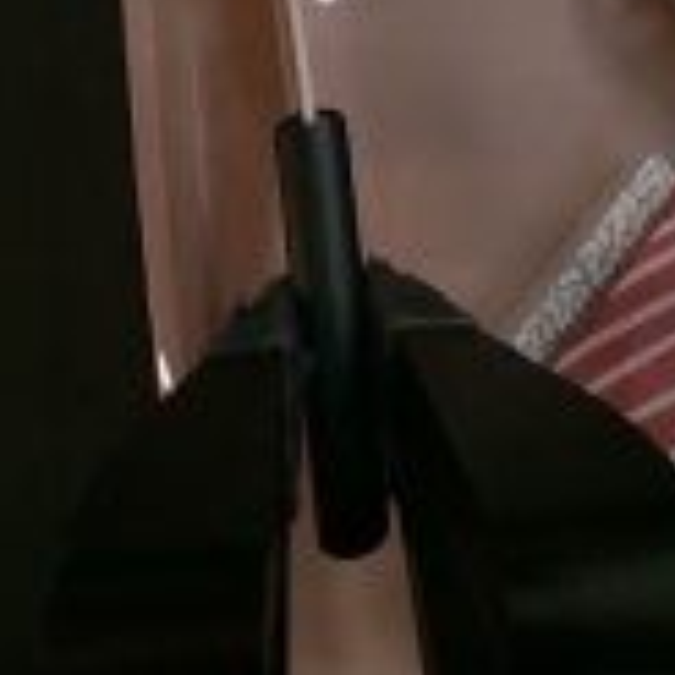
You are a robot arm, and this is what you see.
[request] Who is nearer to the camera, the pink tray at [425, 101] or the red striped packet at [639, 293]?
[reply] The red striped packet
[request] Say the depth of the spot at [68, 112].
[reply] 8.3 inches
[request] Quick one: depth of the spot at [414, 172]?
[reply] 7.5 inches
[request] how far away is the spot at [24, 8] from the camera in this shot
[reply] 8.3 inches
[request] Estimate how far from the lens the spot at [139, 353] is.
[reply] 8.3 inches
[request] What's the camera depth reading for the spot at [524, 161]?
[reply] 7.4 inches
